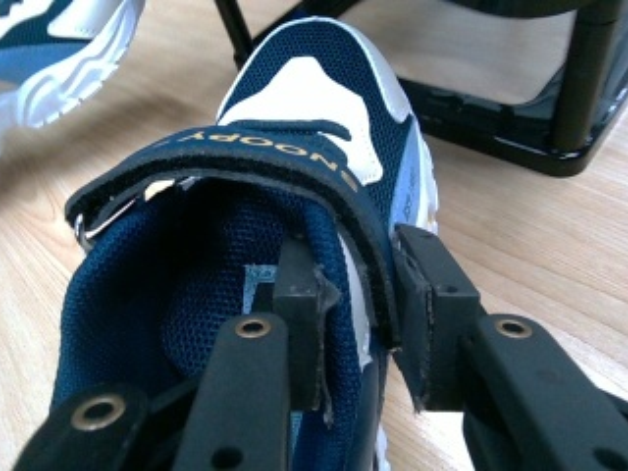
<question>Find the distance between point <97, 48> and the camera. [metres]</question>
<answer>about 0.264 m</answer>
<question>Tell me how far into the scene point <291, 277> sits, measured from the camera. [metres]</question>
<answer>about 0.080 m</answer>
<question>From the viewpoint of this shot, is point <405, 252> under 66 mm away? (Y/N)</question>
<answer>N</answer>
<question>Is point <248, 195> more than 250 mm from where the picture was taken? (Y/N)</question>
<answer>N</answer>
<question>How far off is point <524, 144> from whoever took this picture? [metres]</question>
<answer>about 0.213 m</answer>
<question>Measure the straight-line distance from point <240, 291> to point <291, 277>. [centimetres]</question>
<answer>about 3.2 cm</answer>
